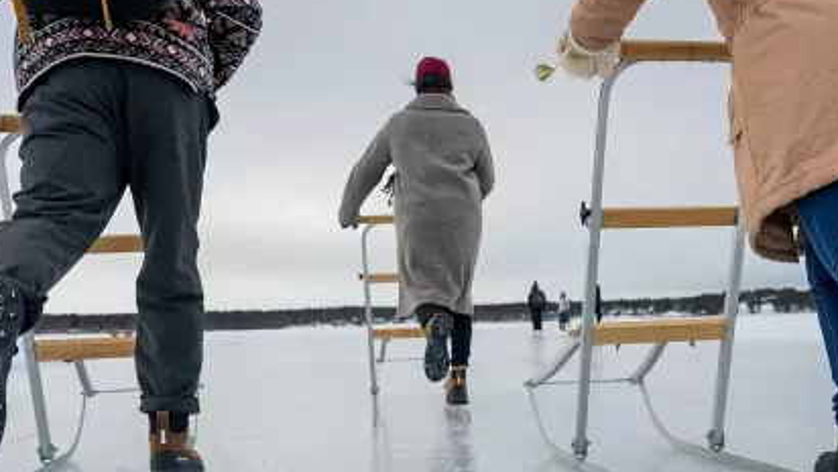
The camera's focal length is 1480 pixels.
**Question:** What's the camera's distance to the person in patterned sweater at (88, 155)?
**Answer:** 3.16 metres

